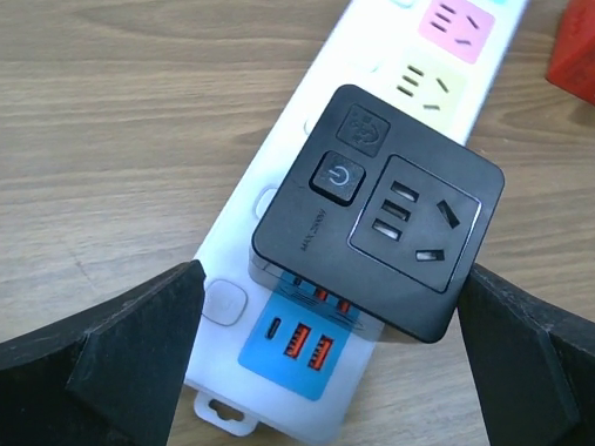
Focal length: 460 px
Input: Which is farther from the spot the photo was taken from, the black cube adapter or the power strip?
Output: the power strip
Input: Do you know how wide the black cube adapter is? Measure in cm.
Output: 5.7cm
